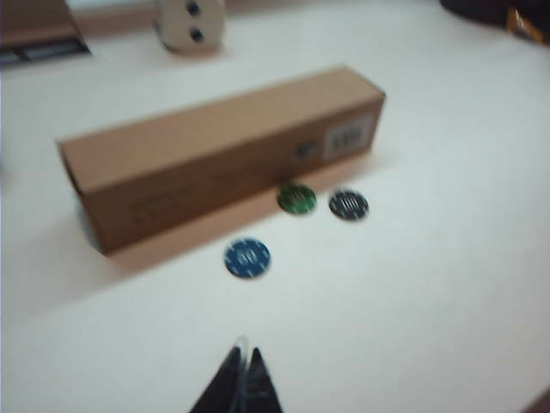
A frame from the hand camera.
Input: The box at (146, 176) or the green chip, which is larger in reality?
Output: box
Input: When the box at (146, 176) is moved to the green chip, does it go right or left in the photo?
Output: right
